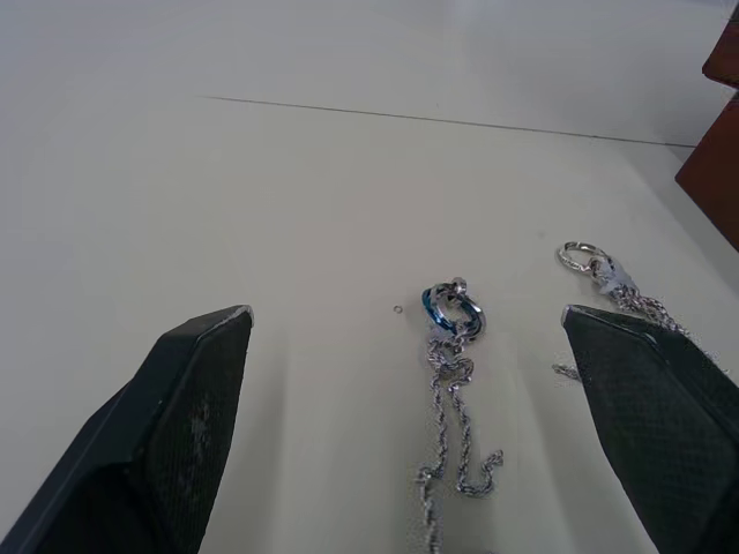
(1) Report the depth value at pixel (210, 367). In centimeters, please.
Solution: 7.5 cm.
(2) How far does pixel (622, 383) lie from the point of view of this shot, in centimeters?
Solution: 7.9 cm.
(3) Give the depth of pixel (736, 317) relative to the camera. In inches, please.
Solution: 6.8 in.
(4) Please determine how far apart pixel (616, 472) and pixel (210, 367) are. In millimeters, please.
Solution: 74 mm.
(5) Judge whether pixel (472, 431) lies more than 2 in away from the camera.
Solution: Yes.
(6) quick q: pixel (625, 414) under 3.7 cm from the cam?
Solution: No.
